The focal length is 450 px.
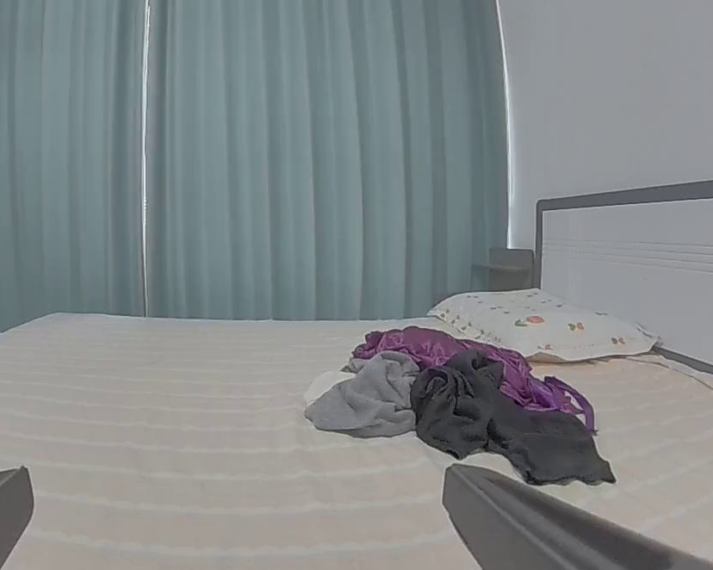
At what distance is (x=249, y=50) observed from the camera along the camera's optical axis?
1810 mm

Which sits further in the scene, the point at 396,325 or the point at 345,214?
the point at 345,214

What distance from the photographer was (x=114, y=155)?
1764 millimetres

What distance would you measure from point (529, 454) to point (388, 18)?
1.93 m

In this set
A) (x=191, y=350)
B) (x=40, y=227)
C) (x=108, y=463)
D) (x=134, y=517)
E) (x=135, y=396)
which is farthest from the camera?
(x=40, y=227)

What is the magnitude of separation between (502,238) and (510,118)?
553 mm

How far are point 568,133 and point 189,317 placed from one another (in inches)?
67.66

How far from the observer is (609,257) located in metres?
1.37

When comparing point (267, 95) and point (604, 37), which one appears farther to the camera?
point (267, 95)

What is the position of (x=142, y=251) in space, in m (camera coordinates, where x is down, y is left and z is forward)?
(-0.145, 0.949, 1.834)

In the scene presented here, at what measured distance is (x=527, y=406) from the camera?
2.680 feet

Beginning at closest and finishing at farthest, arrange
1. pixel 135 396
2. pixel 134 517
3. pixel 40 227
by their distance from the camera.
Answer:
pixel 134 517 → pixel 135 396 → pixel 40 227

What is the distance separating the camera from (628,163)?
1287 millimetres

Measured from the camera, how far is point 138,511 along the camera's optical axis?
1.476 feet

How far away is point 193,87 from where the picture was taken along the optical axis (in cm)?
178.8

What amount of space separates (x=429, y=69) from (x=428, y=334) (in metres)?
1.51

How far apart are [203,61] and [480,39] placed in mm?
1306

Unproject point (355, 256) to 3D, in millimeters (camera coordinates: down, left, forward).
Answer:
(-126, 4, 1986)

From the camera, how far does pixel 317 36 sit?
6.081 ft

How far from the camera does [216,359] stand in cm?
109.5

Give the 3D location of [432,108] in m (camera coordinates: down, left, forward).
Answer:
(-0.790, -0.370, 1.985)

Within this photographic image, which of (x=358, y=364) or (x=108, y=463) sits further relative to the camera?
(x=358, y=364)

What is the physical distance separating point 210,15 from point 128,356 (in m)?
1.61
